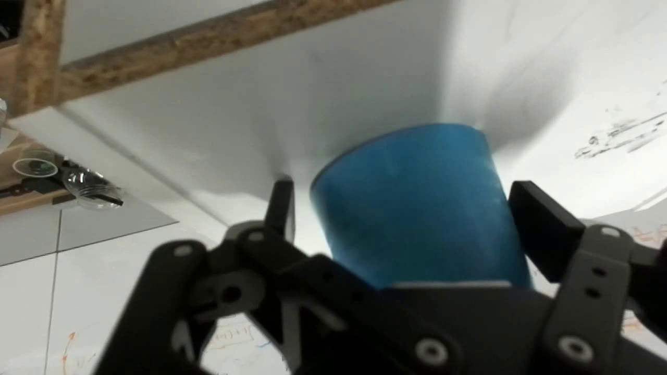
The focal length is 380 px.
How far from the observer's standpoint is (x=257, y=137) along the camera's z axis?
12.7 centimetres

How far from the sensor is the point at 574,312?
7.9 centimetres

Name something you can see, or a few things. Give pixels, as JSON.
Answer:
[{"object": "blue cup", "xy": [422, 218]}]

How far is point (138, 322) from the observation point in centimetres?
8.1
